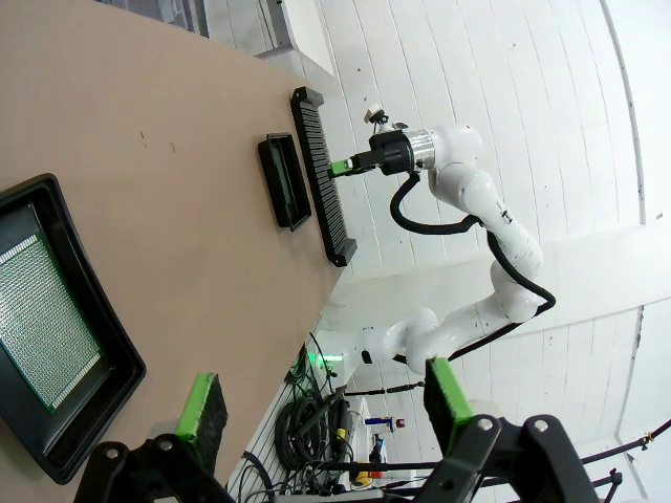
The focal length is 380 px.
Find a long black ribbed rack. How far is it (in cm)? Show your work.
Location: (306, 100)
Edge pixels: (303, 87), (344, 265)
Size in pixels = √((344 - 303)² + (265 - 87)²) = 183 px
Real size ≈ 47.5 cm
Distance = focal length × real size / size in pixels = 380 × 47.5 / 183 = 98.6 cm
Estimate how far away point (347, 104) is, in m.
2.080
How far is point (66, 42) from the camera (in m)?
0.259
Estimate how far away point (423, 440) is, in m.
2.566
